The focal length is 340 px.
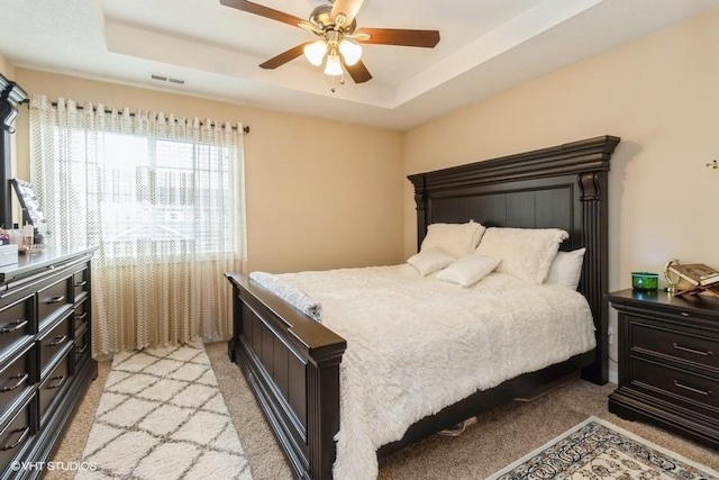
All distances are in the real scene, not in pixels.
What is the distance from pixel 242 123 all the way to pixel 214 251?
1.36m

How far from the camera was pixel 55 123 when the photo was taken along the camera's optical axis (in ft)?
9.09

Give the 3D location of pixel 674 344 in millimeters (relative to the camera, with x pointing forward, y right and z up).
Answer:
(1878, 1737, -576)

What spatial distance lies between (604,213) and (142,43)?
3.68 m

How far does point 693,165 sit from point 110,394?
13.5 ft

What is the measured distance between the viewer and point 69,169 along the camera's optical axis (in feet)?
9.28

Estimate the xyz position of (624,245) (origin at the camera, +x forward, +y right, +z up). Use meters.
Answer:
(2.49, 1.93, -0.04)

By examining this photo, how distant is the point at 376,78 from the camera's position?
11.3 ft

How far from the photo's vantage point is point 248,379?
241cm

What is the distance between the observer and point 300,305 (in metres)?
1.71

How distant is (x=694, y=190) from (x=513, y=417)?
5.97ft

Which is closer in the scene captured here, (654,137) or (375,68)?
(654,137)

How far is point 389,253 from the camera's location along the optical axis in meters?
4.55

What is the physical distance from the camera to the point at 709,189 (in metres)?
2.09

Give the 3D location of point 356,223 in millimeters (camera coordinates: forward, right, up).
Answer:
(4285, -35, 212)

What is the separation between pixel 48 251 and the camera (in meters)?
2.15

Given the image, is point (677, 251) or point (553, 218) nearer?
point (677, 251)

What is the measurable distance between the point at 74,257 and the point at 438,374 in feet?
7.33

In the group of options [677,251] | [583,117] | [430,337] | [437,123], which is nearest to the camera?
[430,337]

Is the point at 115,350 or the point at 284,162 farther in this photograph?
the point at 284,162

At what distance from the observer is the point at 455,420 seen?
1.72 metres

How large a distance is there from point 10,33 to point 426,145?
370cm

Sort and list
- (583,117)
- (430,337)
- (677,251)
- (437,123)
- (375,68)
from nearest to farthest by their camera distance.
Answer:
1. (430,337)
2. (677,251)
3. (583,117)
4. (375,68)
5. (437,123)
